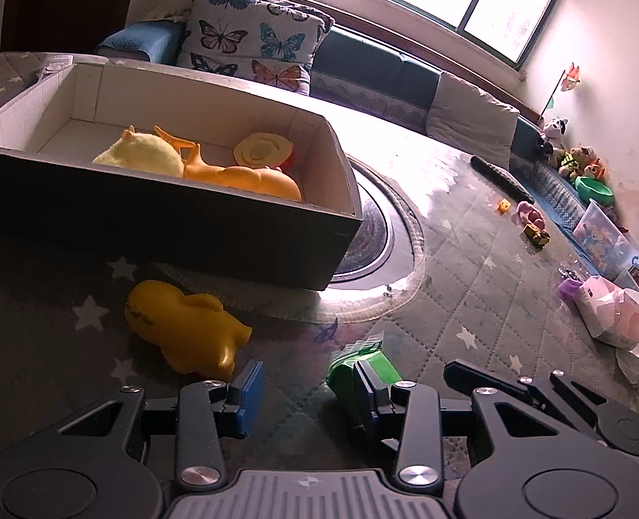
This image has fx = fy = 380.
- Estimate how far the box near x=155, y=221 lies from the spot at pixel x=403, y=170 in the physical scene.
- about 15.5 inches
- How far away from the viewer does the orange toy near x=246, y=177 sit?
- about 9.9 inches
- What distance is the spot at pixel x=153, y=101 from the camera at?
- about 12.9 inches
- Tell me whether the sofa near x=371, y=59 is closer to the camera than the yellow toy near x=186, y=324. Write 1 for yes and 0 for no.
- 0
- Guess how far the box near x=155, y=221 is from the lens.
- about 8.3 inches
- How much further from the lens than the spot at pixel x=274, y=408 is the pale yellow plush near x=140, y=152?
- about 1.3 inches
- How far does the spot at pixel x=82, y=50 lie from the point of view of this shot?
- about 62.2 inches
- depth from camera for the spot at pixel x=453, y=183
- about 22.5 inches
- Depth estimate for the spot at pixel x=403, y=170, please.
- about 20.5 inches
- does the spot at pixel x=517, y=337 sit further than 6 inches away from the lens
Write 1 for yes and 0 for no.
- 1
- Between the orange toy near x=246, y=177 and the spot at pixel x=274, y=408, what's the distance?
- about 6.0 inches
